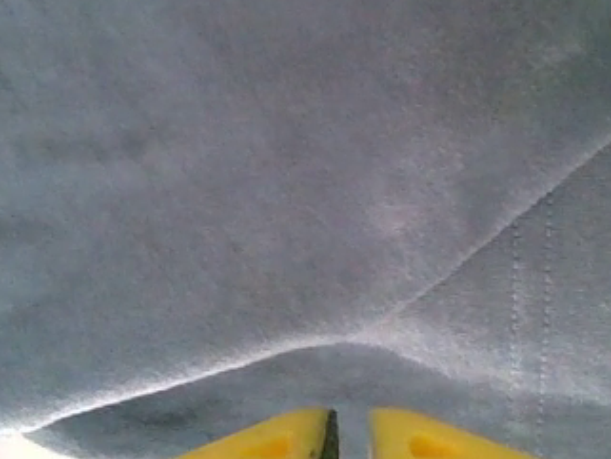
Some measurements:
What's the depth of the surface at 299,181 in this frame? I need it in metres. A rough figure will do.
0.16 m
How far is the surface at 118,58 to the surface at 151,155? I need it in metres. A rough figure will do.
0.02 m
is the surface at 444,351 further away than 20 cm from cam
no
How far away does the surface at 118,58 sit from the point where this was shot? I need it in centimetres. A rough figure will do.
17 cm
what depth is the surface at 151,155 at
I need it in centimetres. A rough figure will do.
17 cm
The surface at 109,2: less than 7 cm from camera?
no
